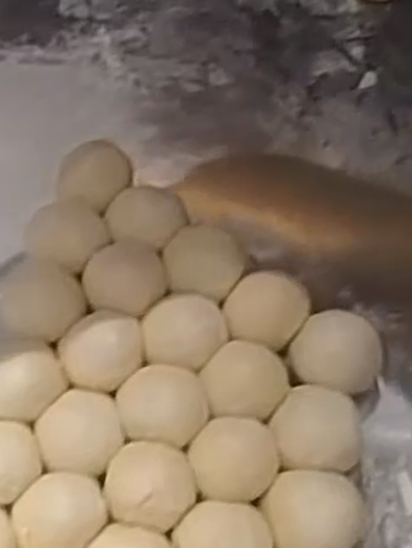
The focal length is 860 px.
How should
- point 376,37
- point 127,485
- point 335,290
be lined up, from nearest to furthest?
point 127,485
point 335,290
point 376,37

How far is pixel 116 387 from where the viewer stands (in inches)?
16.46

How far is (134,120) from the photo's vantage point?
52.1 cm

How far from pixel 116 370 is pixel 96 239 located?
0.239 feet

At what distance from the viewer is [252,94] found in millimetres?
530

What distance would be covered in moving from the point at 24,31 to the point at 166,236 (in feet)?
0.651

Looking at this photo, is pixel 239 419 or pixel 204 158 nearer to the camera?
pixel 239 419

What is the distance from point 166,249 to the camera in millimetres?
448

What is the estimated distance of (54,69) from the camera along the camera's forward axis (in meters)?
0.539

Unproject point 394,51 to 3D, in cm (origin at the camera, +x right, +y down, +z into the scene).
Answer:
(11.4, -13.6, 54.6)

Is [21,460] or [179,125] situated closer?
[21,460]

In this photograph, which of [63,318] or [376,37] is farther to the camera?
[376,37]

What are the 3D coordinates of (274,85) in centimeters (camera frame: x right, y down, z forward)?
(4.1, -11.5, 53.3)

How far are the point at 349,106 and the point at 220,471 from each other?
24.5cm

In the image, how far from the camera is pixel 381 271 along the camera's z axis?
0.479 metres

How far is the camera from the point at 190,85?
533 millimetres

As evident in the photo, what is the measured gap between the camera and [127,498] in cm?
38.2

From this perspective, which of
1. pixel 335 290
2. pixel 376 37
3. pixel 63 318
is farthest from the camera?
pixel 376 37

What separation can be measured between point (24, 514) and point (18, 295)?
10.9 centimetres

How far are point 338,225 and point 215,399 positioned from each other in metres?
0.136

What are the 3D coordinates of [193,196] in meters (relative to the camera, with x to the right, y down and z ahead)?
(-0.008, -0.045, 0.497)

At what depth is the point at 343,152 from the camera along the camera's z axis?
0.514 m

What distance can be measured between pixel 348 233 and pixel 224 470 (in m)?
0.160
